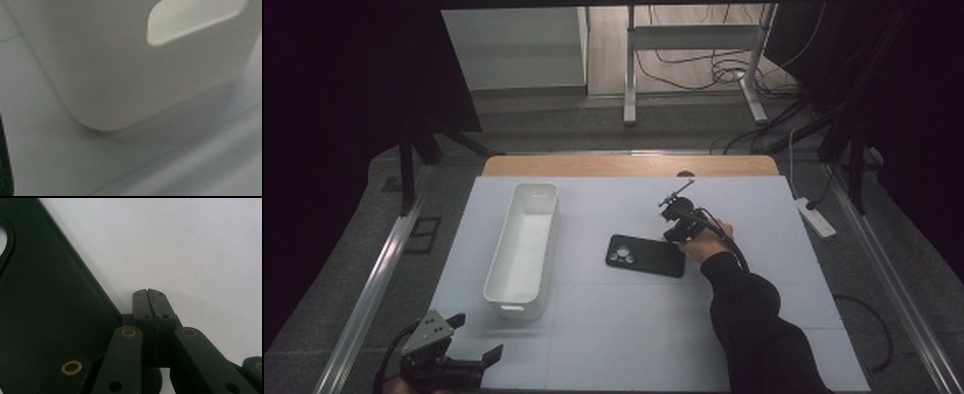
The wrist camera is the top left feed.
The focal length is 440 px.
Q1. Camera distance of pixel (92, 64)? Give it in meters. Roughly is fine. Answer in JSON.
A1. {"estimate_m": 0.15}

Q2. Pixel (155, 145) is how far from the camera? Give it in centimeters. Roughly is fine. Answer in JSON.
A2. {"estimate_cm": 19}

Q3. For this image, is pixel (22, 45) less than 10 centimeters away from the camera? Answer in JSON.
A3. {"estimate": false}

